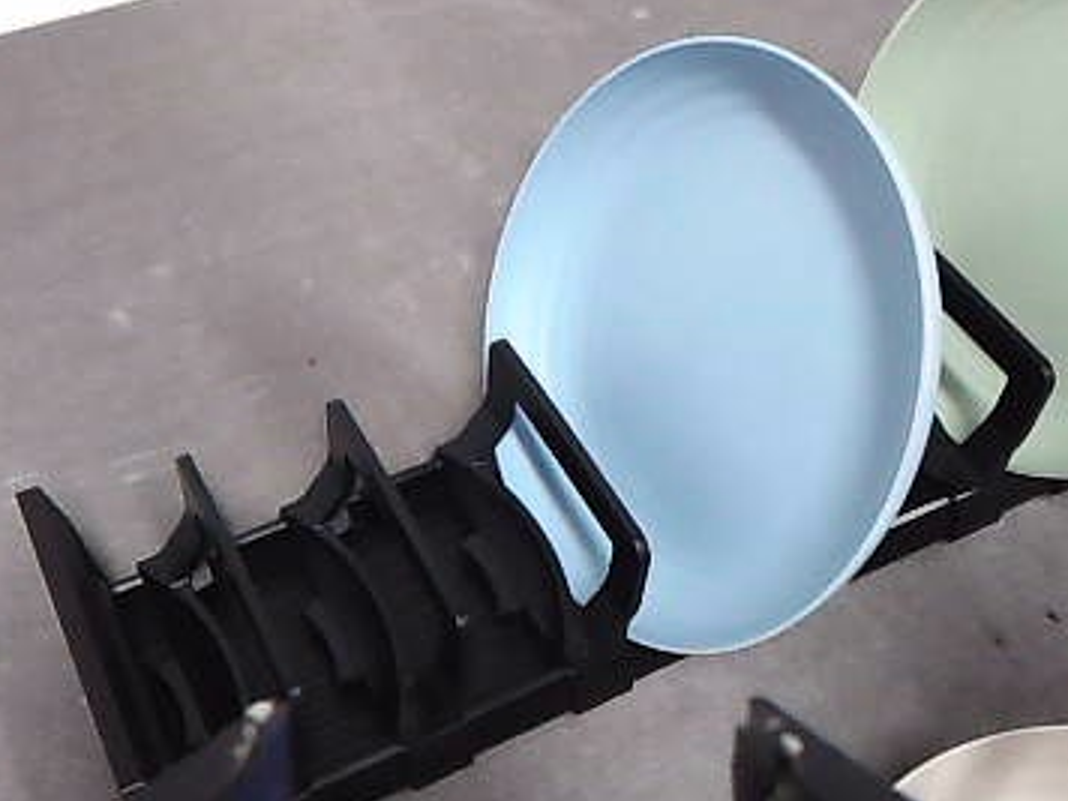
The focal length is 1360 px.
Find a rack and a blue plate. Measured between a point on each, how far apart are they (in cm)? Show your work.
Rack: at (403, 604), depth ≈ 48.6 cm
Blue plate: at (715, 289), depth ≈ 46.8 cm
Offset across the image ≈ 15.5 cm
Depth offset = 48.6 - 46.8 = 1.8 cm
Total distance = √(offset across the image² + depth offset²) = √(15.5² + 1.8²) = 15.6 cm
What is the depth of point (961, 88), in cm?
53.6
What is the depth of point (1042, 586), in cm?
52.1
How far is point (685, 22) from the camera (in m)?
0.746
